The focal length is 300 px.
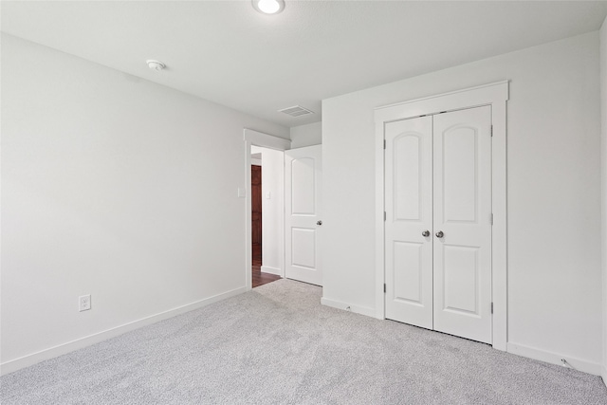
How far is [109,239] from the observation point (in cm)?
258

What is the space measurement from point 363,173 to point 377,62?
1.05m

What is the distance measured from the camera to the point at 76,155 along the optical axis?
93.7 inches

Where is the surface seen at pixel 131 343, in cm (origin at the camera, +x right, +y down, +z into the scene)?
(-143, 118, 246)

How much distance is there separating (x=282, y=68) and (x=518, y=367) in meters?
2.93

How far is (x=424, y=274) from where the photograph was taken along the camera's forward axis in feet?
8.91

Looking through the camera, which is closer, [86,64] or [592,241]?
[592,241]

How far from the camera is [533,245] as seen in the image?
2207 millimetres

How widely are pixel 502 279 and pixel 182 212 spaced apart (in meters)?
3.01

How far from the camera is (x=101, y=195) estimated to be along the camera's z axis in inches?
99.1

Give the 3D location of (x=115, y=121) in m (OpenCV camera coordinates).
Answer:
(-1.67, -0.71, 2.62)

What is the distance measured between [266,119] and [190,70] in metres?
1.63

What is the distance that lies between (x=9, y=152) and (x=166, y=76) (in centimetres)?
132

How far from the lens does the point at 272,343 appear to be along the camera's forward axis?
2.43 m

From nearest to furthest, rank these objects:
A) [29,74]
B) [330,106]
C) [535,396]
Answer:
[535,396], [29,74], [330,106]

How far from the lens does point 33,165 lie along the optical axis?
216cm

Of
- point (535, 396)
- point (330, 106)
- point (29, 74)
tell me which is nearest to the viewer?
point (535, 396)

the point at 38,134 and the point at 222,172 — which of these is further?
the point at 222,172

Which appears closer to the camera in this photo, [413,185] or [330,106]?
[413,185]

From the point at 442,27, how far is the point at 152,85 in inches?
102

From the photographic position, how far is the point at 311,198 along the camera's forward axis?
4246 millimetres

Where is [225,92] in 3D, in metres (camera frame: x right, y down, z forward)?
(-0.84, -1.17, 3.16)

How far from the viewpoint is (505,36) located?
209 centimetres
